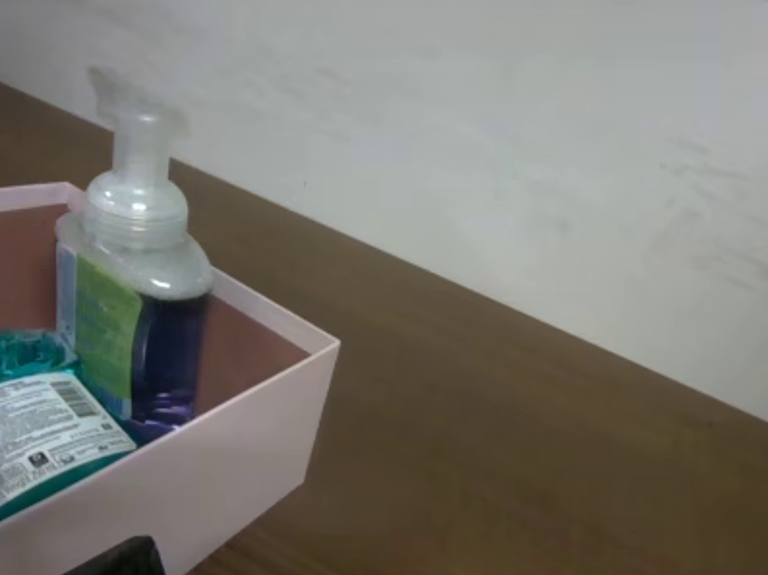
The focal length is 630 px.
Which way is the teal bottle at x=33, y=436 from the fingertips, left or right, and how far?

My estimate is 0.179 m to the left.

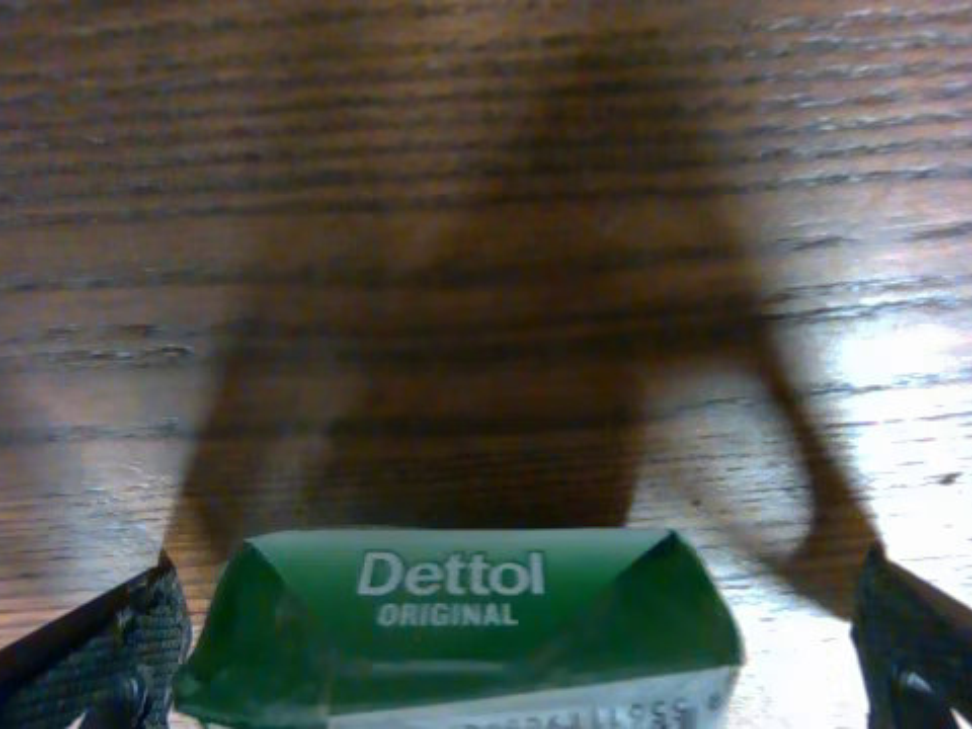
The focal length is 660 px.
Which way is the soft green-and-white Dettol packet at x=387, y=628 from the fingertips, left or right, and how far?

My estimate is 0.011 m to the left.

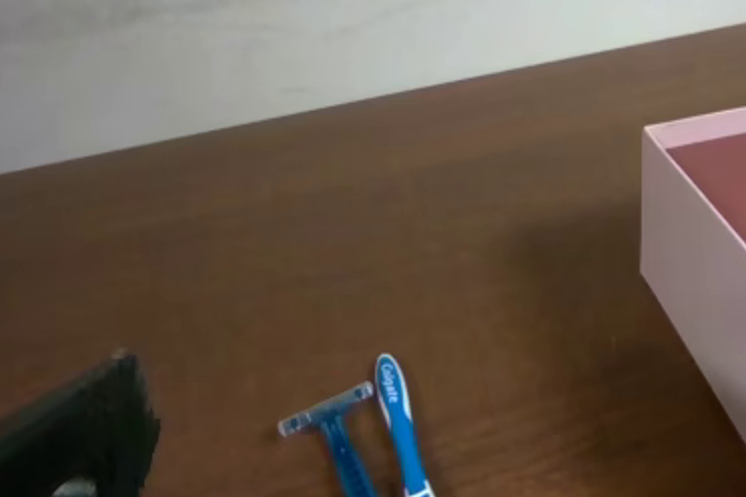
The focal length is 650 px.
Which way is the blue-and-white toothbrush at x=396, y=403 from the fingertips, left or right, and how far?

My estimate is 0.034 m to the left.

